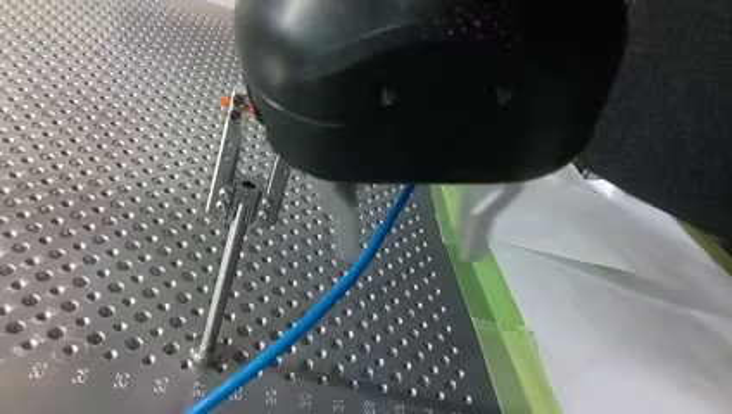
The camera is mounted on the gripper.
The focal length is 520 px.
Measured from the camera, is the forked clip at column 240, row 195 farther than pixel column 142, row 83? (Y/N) N
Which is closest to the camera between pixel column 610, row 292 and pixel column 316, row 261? Pixel column 316, row 261
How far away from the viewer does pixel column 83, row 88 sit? Around 19.2 inches
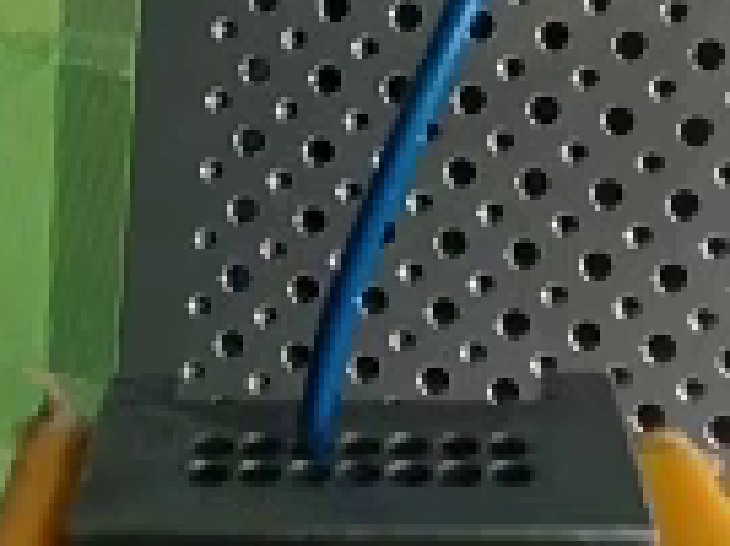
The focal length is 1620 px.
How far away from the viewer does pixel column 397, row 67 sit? Around 17.3 inches
